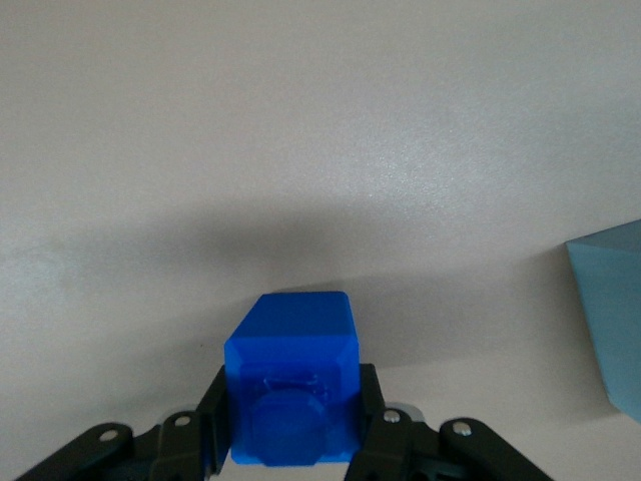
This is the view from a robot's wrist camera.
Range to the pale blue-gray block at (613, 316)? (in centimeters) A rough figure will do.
17cm or so.

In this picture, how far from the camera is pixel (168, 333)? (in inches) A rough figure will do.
I'd say 8in.

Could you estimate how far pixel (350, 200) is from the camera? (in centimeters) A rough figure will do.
It's roughly 20cm from the lens.

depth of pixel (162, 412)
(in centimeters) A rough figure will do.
I'd say 21cm.

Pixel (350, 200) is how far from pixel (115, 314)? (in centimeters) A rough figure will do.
It's about 14cm.

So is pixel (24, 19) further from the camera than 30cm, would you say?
No

